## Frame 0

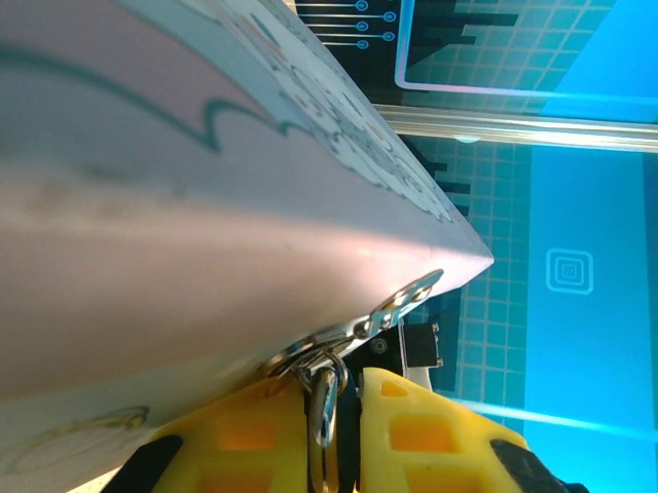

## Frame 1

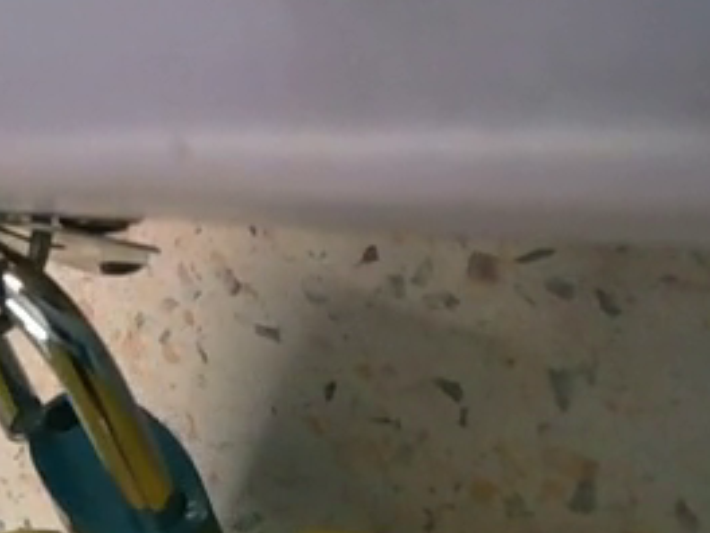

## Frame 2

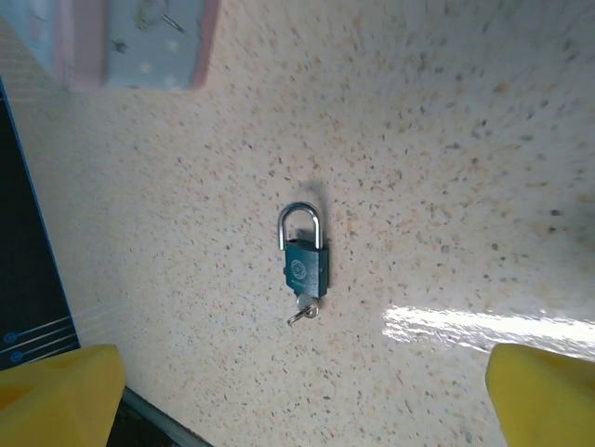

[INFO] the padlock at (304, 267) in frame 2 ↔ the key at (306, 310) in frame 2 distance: 3 cm.
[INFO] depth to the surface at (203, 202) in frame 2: 25 cm.
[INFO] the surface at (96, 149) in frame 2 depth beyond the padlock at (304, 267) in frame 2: 20 cm.
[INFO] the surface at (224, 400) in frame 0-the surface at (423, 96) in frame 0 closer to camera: The surface at (224, 400) in frame 0.
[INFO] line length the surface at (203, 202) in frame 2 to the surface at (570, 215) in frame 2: 21 cm.
